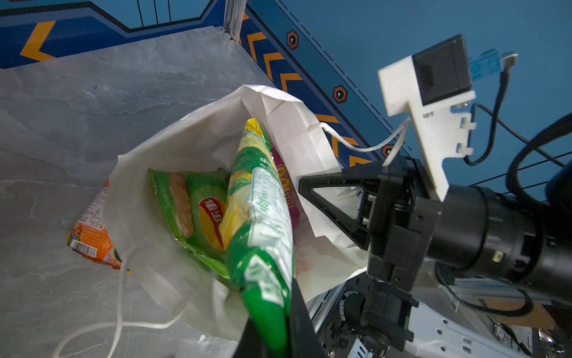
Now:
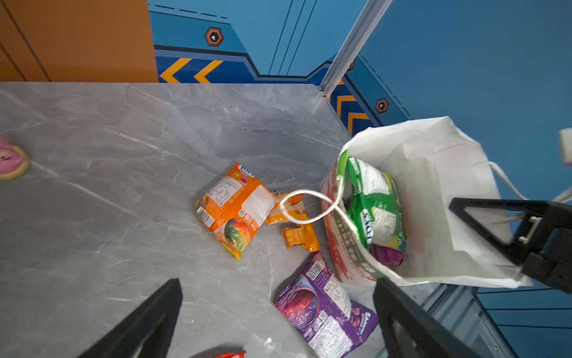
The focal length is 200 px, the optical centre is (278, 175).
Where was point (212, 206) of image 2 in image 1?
[89, 234]
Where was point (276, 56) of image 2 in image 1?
[139, 0]
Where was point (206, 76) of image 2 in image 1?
[41, 49]
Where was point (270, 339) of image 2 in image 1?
[203, 336]
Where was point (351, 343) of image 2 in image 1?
hidden
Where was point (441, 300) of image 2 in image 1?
hidden
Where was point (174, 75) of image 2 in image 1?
out of view
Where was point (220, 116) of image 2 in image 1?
[81, 106]
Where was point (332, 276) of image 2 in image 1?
hidden
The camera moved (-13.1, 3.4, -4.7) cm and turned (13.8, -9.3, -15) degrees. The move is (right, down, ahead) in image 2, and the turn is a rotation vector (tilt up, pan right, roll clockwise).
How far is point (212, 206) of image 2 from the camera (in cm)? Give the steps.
Same point in image 1: (89, 234)
Lens distortion: small
Corrected for the turn = (89, 234) rotated by (-13.8, 9.3, 15) degrees = (119, 233)
Shift in x = 119 − 212 = -93 px
Pixels from centre = 119 − 278 = -159 px
Depth = (focal length × move right − pixels from centre × move ahead) ÷ shift = (200 × (-13.1) − (-159) × (-4.7)) ÷ (-93) = (-2620 − 747.3) ÷ (-93) = -3367.3 ÷ (-93) = 36.2 cm
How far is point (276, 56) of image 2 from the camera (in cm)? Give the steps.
Same point in image 1: (139, 0)
Lens distortion: small, but non-square pixels can throw off triangulation
Depth by eye ≈ 62.0 cm
